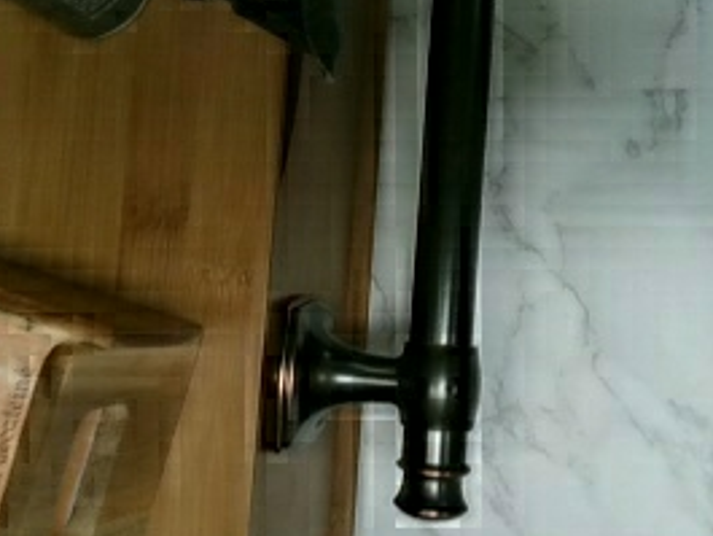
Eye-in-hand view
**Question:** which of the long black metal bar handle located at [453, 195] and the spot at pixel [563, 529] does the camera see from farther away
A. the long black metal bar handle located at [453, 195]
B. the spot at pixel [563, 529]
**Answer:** B

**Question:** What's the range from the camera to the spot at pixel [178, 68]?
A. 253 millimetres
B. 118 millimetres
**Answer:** A

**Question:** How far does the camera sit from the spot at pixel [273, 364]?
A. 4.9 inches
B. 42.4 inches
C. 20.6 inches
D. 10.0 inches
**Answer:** D

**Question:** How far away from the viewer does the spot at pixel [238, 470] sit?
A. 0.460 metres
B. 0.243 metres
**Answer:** B

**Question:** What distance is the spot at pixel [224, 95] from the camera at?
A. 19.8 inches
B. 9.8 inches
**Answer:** B

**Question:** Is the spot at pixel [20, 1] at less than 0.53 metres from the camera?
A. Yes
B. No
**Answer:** A

